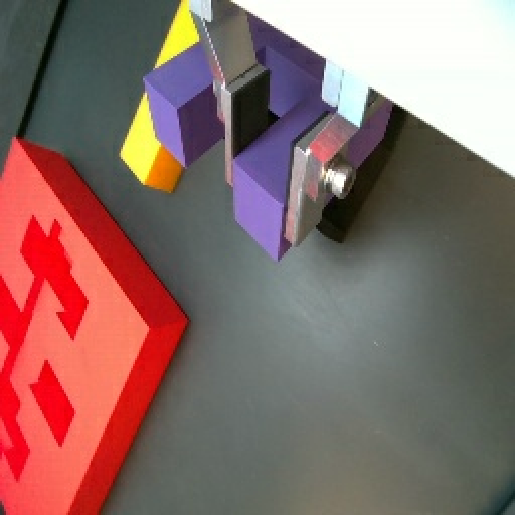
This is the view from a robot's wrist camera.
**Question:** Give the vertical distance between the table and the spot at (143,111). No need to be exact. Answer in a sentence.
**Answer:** It's 0.04m up.

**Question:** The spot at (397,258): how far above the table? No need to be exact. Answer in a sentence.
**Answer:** It's 0.00m up.

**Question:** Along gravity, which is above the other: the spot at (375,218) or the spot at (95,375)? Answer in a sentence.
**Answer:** The spot at (95,375) is higher.

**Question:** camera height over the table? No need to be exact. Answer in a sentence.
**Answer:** The camera is at 0.24m.

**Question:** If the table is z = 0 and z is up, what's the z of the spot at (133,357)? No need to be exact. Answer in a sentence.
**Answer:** Its height is 0.05m.

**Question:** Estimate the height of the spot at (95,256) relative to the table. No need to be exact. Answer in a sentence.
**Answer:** It's 0.05m up.

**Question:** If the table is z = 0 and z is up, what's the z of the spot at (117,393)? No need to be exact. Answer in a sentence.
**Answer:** It's 0.05m up.

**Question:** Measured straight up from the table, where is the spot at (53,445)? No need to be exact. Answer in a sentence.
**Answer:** Its height is 0.05m.

